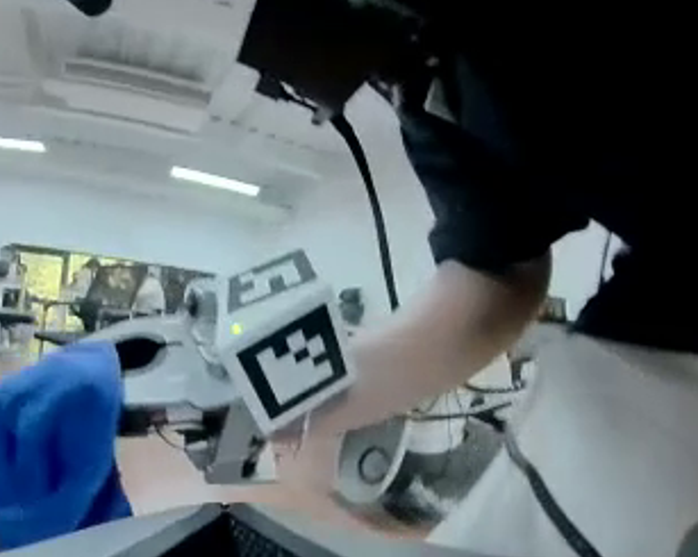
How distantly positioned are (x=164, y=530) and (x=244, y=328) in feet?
0.322

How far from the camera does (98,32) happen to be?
2.108 meters

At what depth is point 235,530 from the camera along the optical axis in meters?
0.081

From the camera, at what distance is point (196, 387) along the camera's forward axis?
0.169 metres

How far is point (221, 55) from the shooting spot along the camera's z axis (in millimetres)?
2716

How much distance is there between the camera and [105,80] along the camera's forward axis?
250.4 cm

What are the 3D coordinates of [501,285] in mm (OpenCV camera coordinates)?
(136, 4, 321)

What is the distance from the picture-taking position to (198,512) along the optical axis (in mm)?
81

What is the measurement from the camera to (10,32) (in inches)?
66.80

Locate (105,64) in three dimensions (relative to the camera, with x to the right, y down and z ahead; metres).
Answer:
(-2.050, -2.141, 2.465)

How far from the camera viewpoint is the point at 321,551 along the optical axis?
69mm

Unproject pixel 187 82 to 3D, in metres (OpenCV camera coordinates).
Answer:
(-1.415, -1.987, 2.947)

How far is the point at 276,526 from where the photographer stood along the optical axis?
7.9 cm
